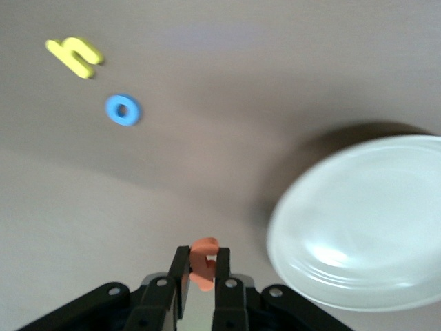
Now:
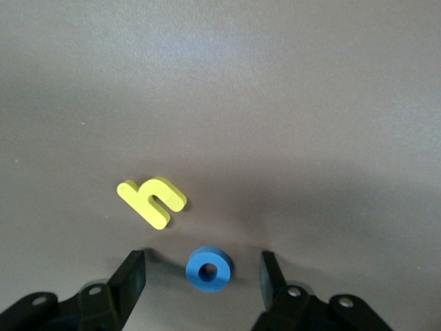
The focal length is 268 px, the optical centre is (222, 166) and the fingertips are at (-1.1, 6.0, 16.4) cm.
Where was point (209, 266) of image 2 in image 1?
[123, 107]
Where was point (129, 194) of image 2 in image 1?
[55, 48]
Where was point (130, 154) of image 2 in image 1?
[54, 18]
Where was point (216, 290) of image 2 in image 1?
[129, 124]
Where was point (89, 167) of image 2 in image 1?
[21, 25]
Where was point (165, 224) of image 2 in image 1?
[87, 74]
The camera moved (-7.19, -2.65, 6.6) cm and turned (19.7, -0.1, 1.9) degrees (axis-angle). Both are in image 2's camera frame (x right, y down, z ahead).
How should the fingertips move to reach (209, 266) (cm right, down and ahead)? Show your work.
In image 1: (123, 107)
Lens distortion: small
Without the rotation = (123, 107) rotated by (-19.7, 0.1, -1.9) degrees = (125, 204)
Parallax in x = 125 - 209 = -84 px
Pixels from centre = 125 - 222 = -97 px
Depth = (focal length × move right - pixels from centre × move ahead) / parallax = (268 × (-7.19) - (-97) × 6.6) / (-84) = (-1926.92 - (-640.2)) / (-84) = -1286.72 / (-84) = 15.3 cm
Right of the camera = (x - centre x) × depth / focal length = (209 - 222) × 15.3 / 268 = -0.7 cm
Down from the camera = (y - centre y) × depth / focal length = (266 - 166) × 15.3 / 268 = 5.7 cm
From the fingertips = (right, down, depth) - fingertips = (-0.7, 5.7, 15.3) - (-1.1, 6.0, 16.4) = (0.4, -0.3, -1.1) cm
Between the fingers? yes
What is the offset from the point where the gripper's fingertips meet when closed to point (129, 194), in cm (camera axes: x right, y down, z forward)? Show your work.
In image 1: (55, 48)
Lens distortion: small
Without the rotation = (55, 48) rotated by (-19.7, 0.1, -1.9) degrees = (67, 152)
Parallax in x = 67 - 129 = -62 px
Pixels from centre = 67 - 222 = -155 px
Depth = (focal length × move right - pixels from centre × move ahead) / parallax = (268 × (-7.19) - (-155) × 6.6) / (-62) = (-1926.92 - (-1023)) / (-62) = -903.92 / (-62) = 14.6 cm
Right of the camera = (x - centre x) × depth / focal length = (129 - 222) × 14.6 / 268 = -5.1 cm
Down from the camera = (y - centre y) × depth / focal length = (194 - 166) × 14.6 / 268 = 1.5 cm
From the fingertips = (right, down, depth) - fingertips = (-5.1, 1.5, 14.6) - (-1.1, 6.0, 16.4) = (-4.0, -4.5, -1.8) cm
Between the fingers? no
